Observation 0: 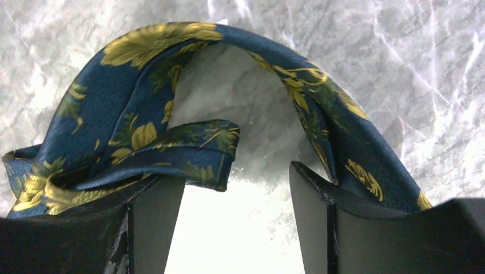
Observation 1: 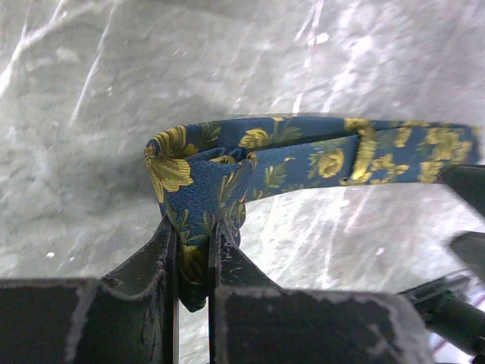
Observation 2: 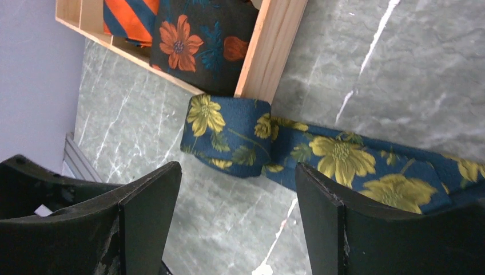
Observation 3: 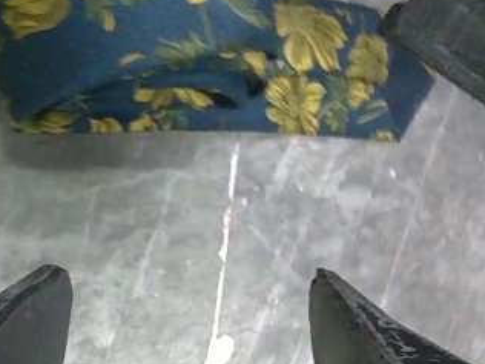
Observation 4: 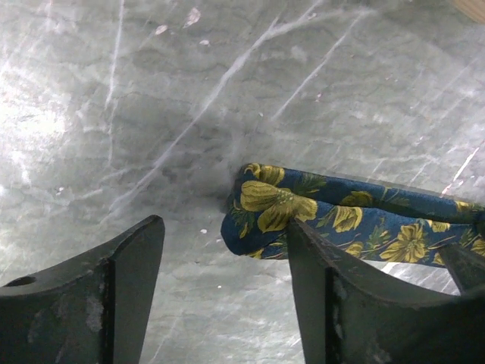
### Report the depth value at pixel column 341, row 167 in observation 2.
roughly 17.9 cm

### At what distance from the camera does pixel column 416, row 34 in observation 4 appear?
roughly 15.7 cm

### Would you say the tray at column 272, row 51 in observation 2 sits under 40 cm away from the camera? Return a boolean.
true

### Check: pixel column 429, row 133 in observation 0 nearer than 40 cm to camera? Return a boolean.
true

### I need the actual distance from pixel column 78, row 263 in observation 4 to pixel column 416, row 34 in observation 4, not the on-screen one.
roughly 17.2 cm

